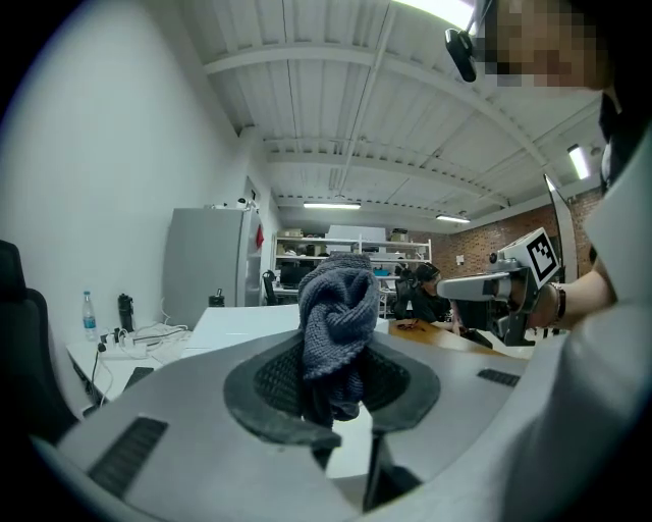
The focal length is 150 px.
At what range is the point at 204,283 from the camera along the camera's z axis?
0.75 m

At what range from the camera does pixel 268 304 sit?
2206mm

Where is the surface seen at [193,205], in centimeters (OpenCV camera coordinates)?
(-108.5, -40.0, 99.2)

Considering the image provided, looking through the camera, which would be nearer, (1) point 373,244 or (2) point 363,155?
(2) point 363,155

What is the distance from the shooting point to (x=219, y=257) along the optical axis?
0.78 m

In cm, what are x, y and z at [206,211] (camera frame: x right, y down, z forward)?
(-73.4, -26.3, 78.5)

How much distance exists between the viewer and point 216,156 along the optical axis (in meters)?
1.17

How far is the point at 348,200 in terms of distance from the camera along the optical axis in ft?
12.13

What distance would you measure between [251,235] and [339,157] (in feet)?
6.37

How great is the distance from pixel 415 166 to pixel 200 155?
2920mm

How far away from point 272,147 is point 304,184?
1127 mm

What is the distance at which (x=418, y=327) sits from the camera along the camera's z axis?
94.9 cm

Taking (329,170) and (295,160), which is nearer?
(295,160)

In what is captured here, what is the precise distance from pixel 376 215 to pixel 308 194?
186.6cm

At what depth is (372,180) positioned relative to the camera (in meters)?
2.80

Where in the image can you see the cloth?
(336, 316)

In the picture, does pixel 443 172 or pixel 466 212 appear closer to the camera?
pixel 443 172

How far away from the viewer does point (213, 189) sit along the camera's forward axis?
123.1 centimetres
